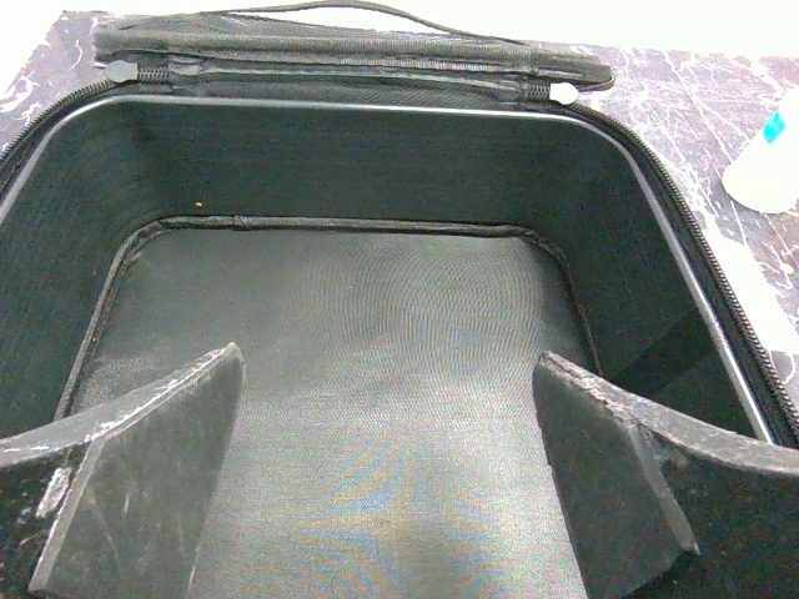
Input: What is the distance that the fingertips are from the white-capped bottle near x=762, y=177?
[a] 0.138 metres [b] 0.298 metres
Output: b
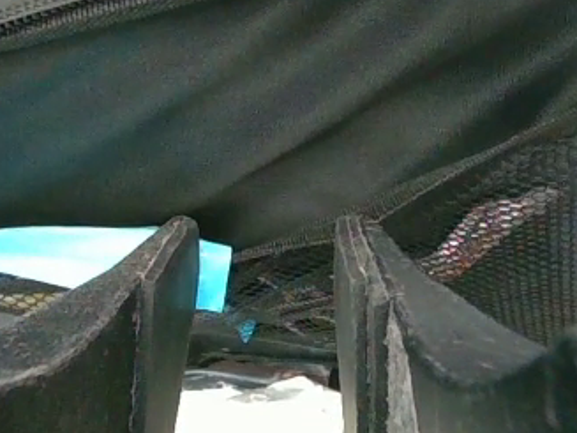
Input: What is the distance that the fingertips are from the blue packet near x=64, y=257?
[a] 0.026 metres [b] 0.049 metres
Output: b
